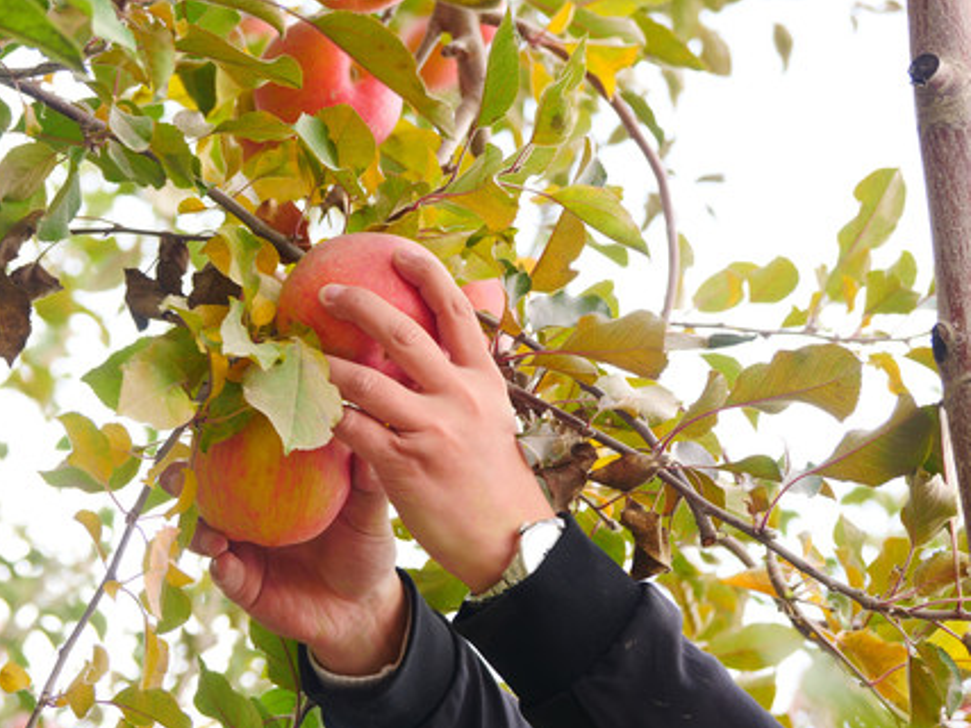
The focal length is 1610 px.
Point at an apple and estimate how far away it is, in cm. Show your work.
Location: (351, 271)
Opposite edges: (285, 280), (435, 319)
Size in the image = √((435 − 285)² + (319 − 280)²) = 155 px
True size ≈ 7.7 cm
Depth = focal length × true size / size in the image = 1610 × 7.7 / 155 = 80.0 cm
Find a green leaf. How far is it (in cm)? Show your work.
Location: (385, 60)
Opposite edges: (330, 12), (451, 123)
Size in the image = √((451 − 330)² + (123 − 12)²) = 164 px
True size ≈ 8.2 cm
Depth = focal length × true size / size in the image = 1610 × 8.2 / 164 = 80.5 cm
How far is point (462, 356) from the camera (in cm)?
83.1
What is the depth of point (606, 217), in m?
0.88
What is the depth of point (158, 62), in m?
0.77
